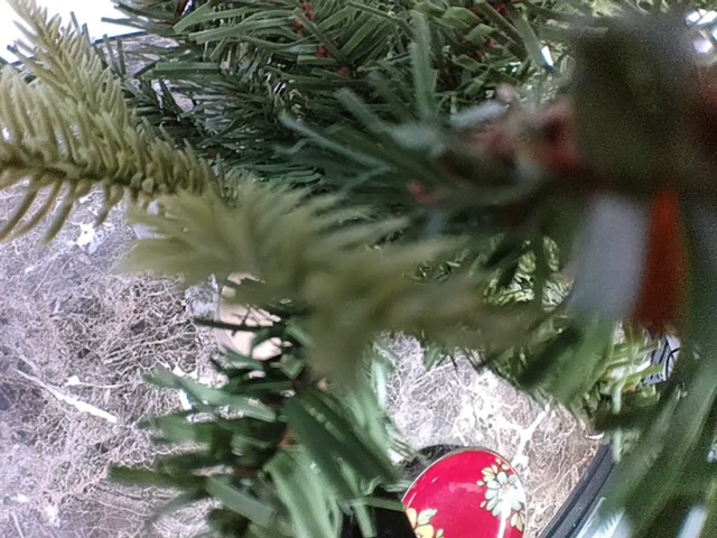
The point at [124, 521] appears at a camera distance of 19.1 cm.
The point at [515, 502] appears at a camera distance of 30.0 cm.
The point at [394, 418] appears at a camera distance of 30.3 cm.
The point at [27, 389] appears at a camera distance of 19.5 cm.
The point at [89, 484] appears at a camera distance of 19.1 cm.
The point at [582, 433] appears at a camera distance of 38.8 cm.
